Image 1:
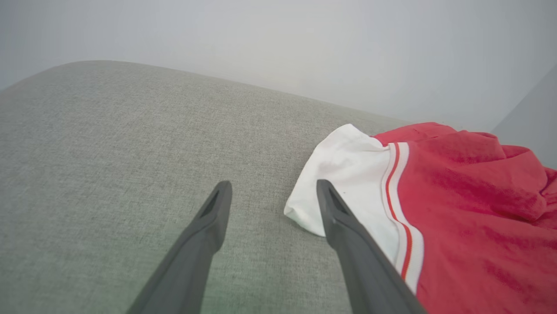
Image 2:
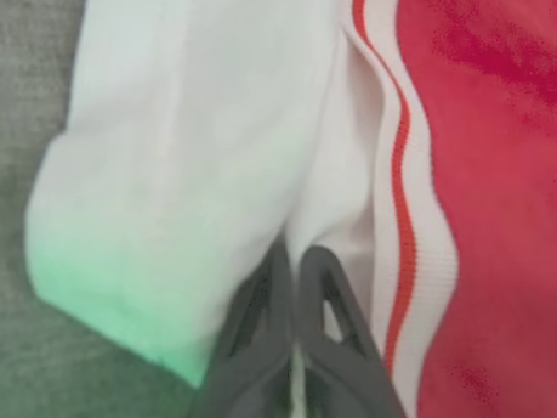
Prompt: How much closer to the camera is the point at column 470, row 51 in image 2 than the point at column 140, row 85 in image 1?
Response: 4.4in

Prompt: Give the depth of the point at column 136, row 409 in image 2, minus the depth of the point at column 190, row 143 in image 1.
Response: -4.1in

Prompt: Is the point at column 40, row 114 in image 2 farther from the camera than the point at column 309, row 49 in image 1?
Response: No

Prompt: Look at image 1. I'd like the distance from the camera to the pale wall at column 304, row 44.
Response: 18.0in

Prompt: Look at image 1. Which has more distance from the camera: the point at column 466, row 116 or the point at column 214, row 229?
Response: The point at column 466, row 116

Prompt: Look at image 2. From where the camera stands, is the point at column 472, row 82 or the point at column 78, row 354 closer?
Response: The point at column 78, row 354

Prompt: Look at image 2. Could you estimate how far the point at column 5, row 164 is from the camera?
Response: 4.1in

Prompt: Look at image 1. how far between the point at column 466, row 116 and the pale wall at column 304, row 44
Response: 19.7in

